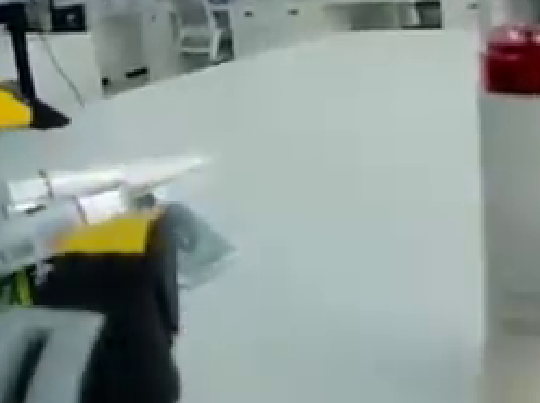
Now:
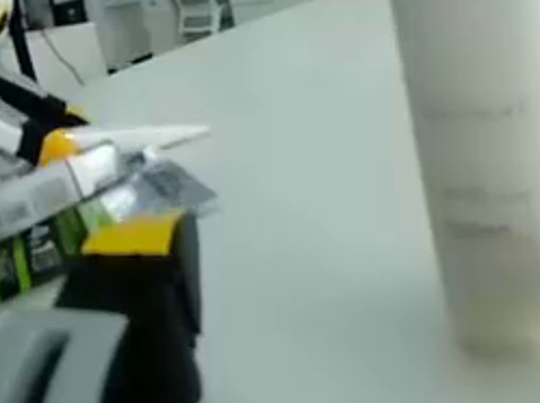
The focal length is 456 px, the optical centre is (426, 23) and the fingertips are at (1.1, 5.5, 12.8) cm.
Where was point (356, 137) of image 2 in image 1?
[373, 193]
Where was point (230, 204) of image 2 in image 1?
[246, 255]
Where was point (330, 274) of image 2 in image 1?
[354, 337]
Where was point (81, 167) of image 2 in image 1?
[91, 208]
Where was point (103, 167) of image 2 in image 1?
[112, 208]
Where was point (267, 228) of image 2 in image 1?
[285, 284]
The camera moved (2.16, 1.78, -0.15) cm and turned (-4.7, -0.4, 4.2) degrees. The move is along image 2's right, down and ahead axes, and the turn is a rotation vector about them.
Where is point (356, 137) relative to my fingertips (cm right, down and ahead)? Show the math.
In image 1: (373, 193)
Lens distortion: small
Corrected for the turn = (373, 193) rotated by (4.7, 0.4, -4.2) degrees = (388, 155)
Shift in x = 388 − 356 = 32 px
Pixels from centre = 388 − 426 = -38 px
Depth = (focal length × move right − pixels from centre × move ahead) ÷ shift = (456 × 2.16 − (-38) × (-0.15)) ÷ 32 = (984.96 − 5.7) ÷ 32 = 979.26 ÷ 32 = 30.6 cm
Right of the camera ≈ -4.8 cm
Down from the camera ≈ 7.9 cm
Offset = (right, down, depth) − fingertips = (-4.8, 7.9, 30.6) − (1.1, 5.5, 12.8) = (-5.9, 2.4, 17.8) cm
Between the fingers? no
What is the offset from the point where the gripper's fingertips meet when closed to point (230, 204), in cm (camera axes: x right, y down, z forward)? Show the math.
In image 1: (246, 255)
Lens distortion: significant, but it mostly cancels in the depth
Corrected for the turn = (246, 255) rotated by (4.7, 0.4, -4.2) degrees = (272, 221)
Shift in x = 272 − 230 = 42 px
Pixels from centre = 272 − 426 = -154 px
Depth = (focal length × move right − pixels from centre × move ahead) ÷ shift = (456 × 2.16 − (-154) × (-0.15)) ÷ 42 = (984.96 − 23.1) ÷ 42 = 961.86 ÷ 42 = 22.9 cm
Right of the camera ≈ -11.2 cm
Down from the camera ≈ 10.4 cm
Offset = (right, down, depth) − fingertips = (-11.2, 10.4, 22.9) − (1.1, 5.5, 12.8) = (-12.3, 4.9, 10.1) cm
Between the fingers? no
